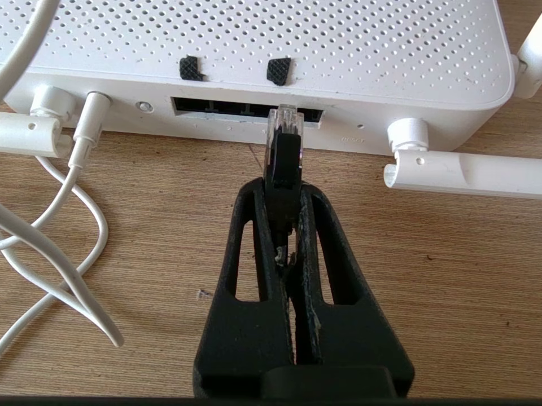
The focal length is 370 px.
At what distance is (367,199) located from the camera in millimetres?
158

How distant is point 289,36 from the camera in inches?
5.65

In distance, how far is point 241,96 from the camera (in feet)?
0.451

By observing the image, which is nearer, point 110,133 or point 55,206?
point 55,206

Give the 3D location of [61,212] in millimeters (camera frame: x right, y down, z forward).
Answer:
(-89, 4, 146)

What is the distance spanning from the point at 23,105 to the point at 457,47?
0.597ft

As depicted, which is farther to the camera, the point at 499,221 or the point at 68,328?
the point at 499,221

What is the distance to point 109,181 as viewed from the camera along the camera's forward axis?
0.153m

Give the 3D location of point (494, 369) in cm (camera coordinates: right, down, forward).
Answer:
(8.1, 6.0, 13.2)

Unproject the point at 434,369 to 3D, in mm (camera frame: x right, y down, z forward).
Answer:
(59, 60, 132)

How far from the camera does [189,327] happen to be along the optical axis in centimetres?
13.2

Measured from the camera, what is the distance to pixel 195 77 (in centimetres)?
13.4

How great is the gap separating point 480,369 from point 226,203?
11.4 cm

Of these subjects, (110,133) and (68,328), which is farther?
(110,133)

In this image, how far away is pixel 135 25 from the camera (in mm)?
141

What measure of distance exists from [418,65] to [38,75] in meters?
0.146

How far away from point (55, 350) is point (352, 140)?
5.68 inches

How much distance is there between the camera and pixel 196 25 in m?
0.143

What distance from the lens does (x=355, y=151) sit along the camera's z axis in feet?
0.545

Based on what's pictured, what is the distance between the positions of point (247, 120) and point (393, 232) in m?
0.077

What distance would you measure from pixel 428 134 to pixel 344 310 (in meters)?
0.101
